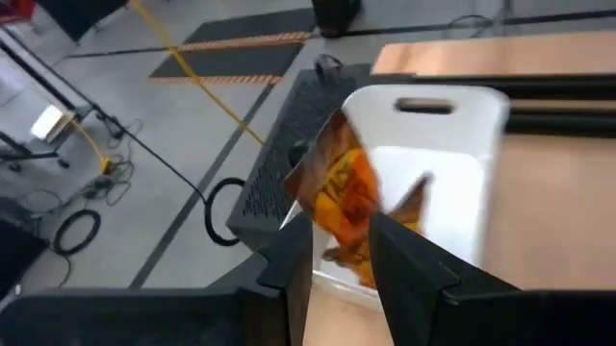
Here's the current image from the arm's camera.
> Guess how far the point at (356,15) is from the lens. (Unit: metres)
2.302
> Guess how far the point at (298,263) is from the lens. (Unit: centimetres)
7.1
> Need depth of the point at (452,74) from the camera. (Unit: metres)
0.400
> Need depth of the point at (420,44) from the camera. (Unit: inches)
18.2
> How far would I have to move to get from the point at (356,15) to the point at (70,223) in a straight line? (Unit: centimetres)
234.9
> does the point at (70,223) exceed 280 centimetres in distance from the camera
nope
